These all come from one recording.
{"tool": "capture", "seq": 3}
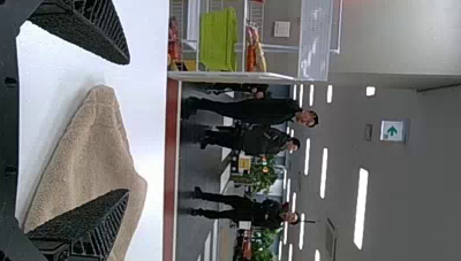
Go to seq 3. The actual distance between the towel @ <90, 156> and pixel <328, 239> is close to 596 cm.
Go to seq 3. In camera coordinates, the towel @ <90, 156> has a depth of 34 cm.
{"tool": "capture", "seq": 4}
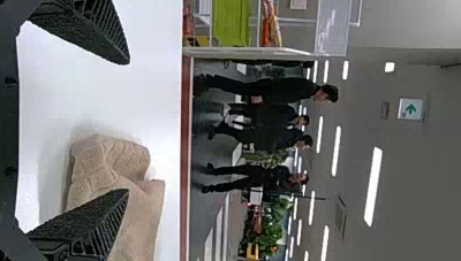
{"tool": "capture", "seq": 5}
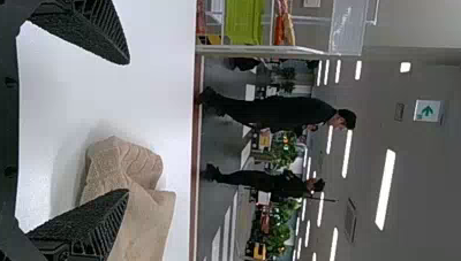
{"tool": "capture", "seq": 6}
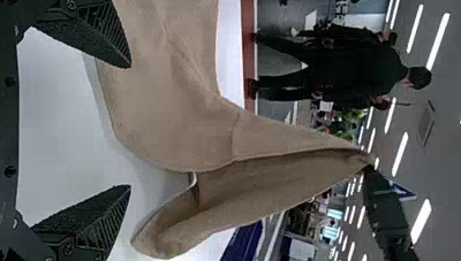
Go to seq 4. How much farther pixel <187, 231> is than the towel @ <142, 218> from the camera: 300 cm.
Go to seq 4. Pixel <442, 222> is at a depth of 242 cm.
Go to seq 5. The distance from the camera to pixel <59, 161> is 25 cm.
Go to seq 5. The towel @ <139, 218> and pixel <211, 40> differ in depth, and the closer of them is the towel @ <139, 218>.
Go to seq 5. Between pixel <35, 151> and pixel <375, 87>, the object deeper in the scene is pixel <375, 87>.
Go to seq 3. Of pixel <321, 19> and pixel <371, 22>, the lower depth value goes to pixel <321, 19>.
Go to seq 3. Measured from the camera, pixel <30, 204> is 27 cm away.
